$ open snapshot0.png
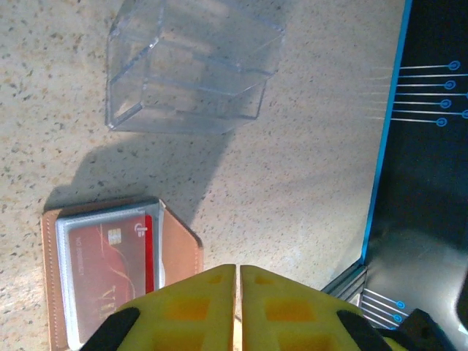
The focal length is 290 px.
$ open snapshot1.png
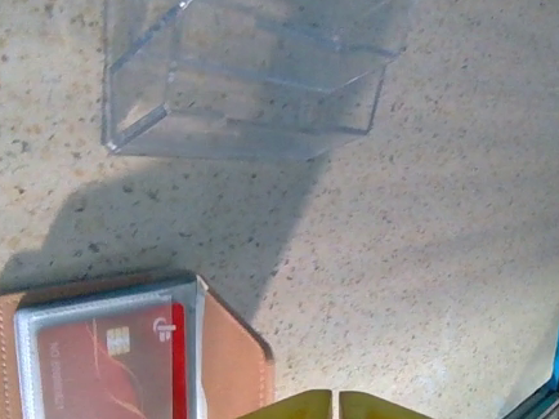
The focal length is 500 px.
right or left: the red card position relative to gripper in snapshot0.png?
left
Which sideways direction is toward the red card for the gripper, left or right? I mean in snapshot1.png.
left
